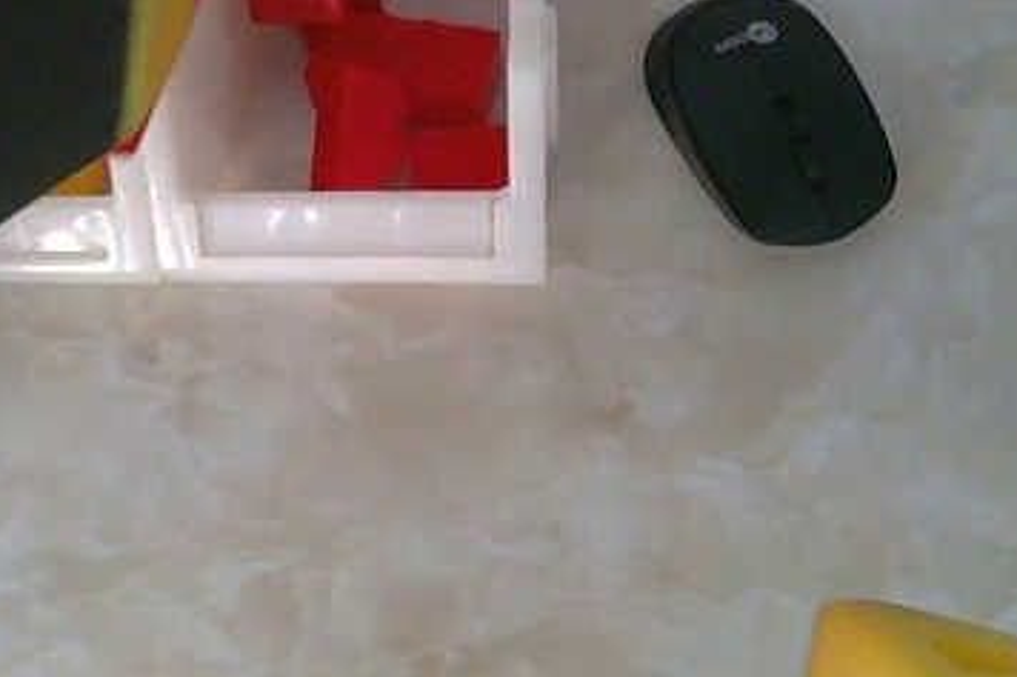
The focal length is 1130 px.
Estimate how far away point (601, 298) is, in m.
0.36
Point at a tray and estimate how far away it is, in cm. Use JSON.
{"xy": [352, 232], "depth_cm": 34.0}
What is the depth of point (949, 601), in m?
0.30
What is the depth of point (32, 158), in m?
0.20
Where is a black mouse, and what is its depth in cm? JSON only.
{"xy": [775, 118], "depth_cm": 34.9}
